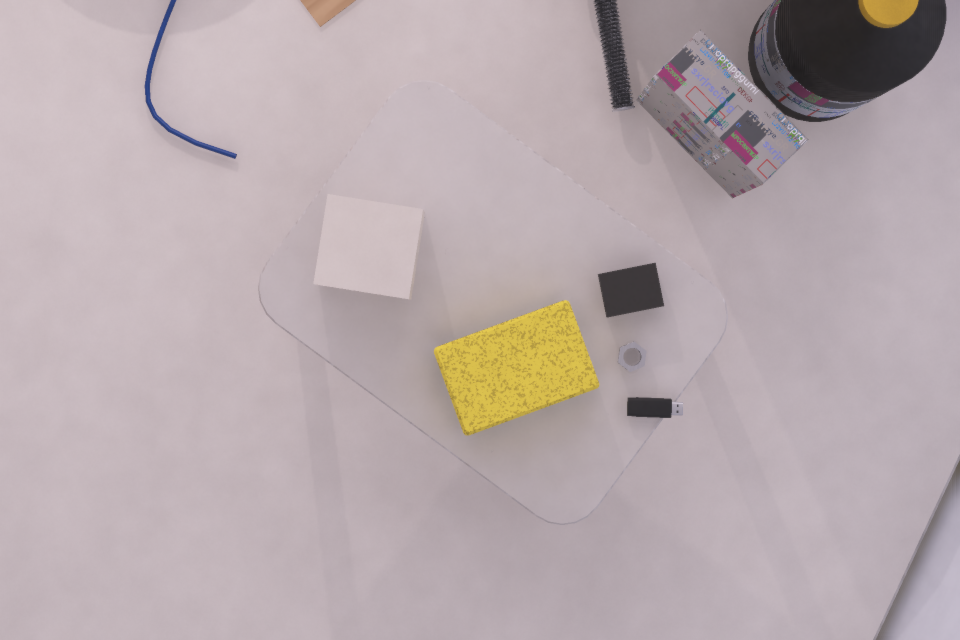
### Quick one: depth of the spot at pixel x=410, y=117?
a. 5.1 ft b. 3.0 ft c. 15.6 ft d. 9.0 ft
a

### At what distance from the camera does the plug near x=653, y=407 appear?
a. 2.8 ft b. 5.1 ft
b

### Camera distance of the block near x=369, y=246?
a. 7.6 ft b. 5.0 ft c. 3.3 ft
b

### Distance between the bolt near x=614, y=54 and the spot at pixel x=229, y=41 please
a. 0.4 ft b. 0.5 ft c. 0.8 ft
c

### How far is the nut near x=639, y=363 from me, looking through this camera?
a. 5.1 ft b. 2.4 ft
a

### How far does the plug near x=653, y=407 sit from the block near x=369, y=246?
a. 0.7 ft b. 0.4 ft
a

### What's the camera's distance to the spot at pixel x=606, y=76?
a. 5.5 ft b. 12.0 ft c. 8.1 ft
a

